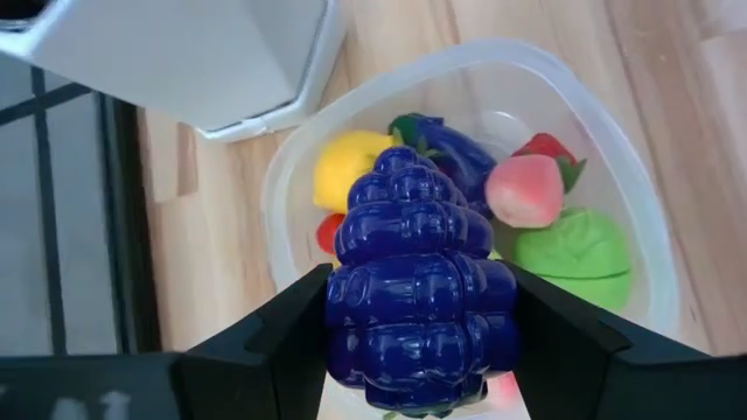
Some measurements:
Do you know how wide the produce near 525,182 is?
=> roughly 30 millimetres
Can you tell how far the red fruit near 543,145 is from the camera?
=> Estimated at 175 millimetres.
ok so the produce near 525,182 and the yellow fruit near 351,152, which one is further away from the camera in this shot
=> My answer is the yellow fruit.
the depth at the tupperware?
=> It's 214 millimetres away.
